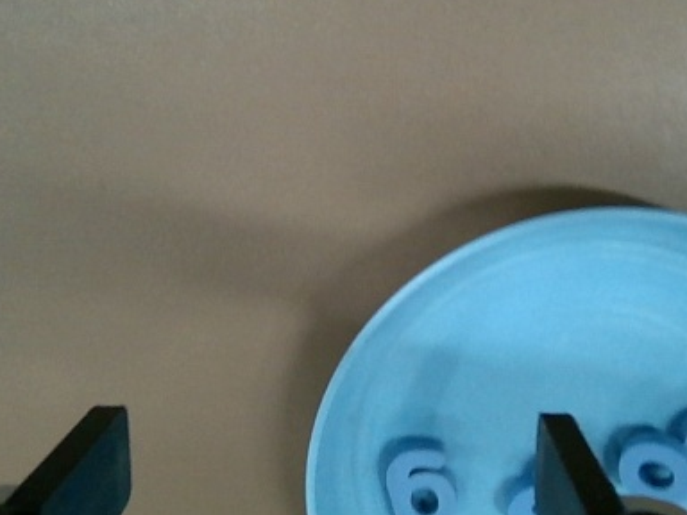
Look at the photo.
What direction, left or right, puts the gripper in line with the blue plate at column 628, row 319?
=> right
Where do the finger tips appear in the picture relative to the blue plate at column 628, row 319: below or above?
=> below
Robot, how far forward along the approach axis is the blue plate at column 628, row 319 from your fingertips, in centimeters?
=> around 7.8cm
